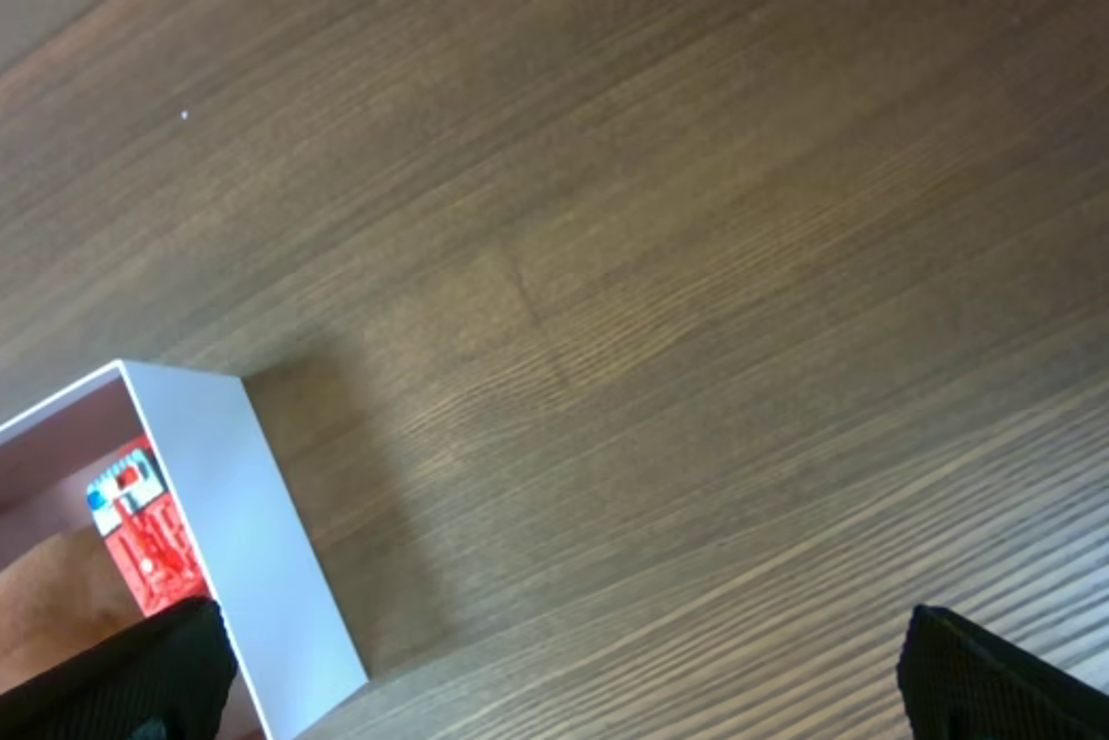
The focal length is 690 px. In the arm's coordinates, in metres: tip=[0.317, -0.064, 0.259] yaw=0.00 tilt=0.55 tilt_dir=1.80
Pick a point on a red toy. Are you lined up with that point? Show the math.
Red toy: at (131, 502)
Where the gripper would land: (638, 500)
Gap right in the image ≈ -0.243 m
Gap up in the image ≈ -0.001 m
Image right, in the arm's axes = (cos(yaw), sin(yaw)) = (cos(0.00), sin(0.00)) = (1.000, 0.000)
Image up, in the arm's axes = (-sin(yaw), cos(yaw)) = (0.000, 1.000)
Move = gap right * image right + gap up * image up = -0.243 * (1.000, 0.000) + (-0.001) * (0.000, 1.000) = (-0.243, -0.001) m
Target = tip + move = (0.317, -0.064) + (-0.243, -0.001) = (0.074, -0.065) m
Length of the move = sqrt((-0.243)^2 + (-0.001)^2) = 0.243 m
Lined up (within 0.02 m)? 0.243 >= 0.02, so no
